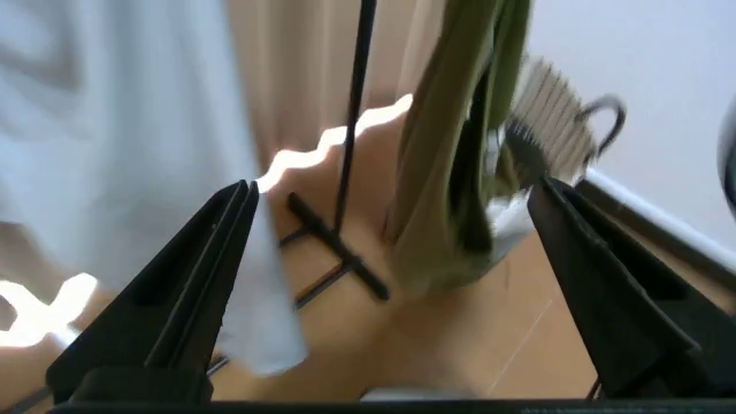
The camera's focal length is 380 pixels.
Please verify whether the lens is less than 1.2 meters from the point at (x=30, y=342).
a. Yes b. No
a
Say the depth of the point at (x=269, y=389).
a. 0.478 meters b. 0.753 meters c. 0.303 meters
b
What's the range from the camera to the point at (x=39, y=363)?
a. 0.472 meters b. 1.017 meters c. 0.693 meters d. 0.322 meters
c
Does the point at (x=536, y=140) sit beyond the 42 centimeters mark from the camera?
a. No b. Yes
b
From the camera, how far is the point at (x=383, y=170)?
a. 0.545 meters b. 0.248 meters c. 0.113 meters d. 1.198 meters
d
